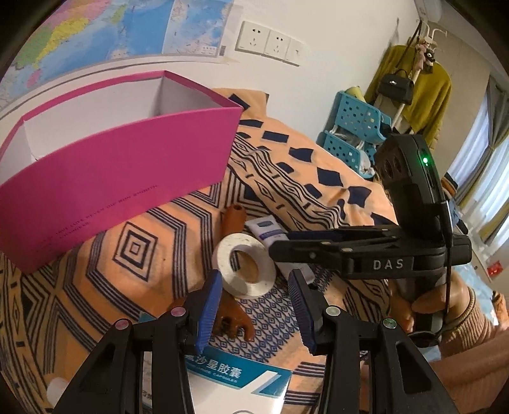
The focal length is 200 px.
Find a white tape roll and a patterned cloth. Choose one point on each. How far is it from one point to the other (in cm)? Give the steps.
White tape roll: at (239, 242), depth ≈ 17.3 cm
Patterned cloth: at (143, 265), depth ≈ 15.5 cm
Difference in the image plane ≈ 9.0 cm
Depth difference = 17.3 − 15.5 = 1.8 cm
Straight-line distance = √(difference in the image plane² + depth difference²) = √(9.0² + 1.8²) = 9.2 cm
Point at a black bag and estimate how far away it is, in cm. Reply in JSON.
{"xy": [394, 87], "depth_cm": 64.9}
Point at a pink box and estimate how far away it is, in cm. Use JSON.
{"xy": [110, 150], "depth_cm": 11.3}
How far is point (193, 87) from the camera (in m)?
0.221
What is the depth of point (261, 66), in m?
0.405
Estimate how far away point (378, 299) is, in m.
0.188
